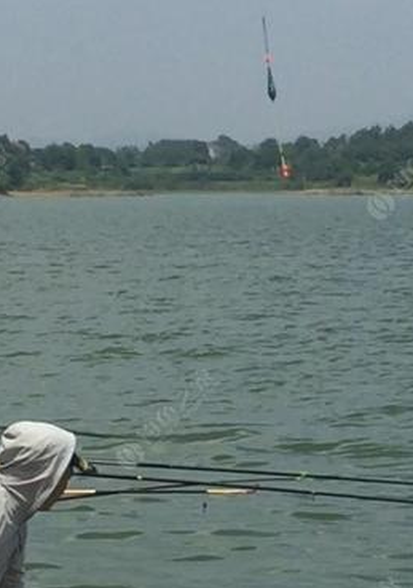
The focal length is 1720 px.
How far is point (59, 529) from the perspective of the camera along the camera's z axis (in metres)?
15.3

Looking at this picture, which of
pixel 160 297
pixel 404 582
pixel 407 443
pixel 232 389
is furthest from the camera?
pixel 160 297

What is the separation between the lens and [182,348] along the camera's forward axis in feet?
105

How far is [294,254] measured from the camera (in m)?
68.3

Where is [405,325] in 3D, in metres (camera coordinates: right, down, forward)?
(4.12, 0.66, 35.72)

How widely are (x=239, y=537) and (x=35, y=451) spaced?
8624 mm

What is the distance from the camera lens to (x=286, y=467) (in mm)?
18663

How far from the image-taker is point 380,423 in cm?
2198

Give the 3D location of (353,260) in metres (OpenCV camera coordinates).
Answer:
(5.35, -1.22, 62.90)

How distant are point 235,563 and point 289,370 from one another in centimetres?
1384

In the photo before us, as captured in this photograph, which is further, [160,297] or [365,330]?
[160,297]

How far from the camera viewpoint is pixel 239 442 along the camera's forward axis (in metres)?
20.5

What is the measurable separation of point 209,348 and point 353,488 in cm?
1476

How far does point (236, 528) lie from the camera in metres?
15.5

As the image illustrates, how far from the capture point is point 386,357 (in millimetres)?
29840

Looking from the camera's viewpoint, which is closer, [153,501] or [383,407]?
[153,501]

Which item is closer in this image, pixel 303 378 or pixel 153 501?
pixel 153 501

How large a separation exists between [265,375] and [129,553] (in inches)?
510

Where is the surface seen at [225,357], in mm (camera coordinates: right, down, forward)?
(335, 1121, 30270)

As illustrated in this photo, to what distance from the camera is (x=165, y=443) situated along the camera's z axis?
20363 millimetres

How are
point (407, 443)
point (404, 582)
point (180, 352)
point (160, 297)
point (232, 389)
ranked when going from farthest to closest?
point (160, 297) > point (180, 352) > point (232, 389) > point (407, 443) > point (404, 582)

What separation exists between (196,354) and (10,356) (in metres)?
3.33

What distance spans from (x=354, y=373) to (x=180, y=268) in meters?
31.1
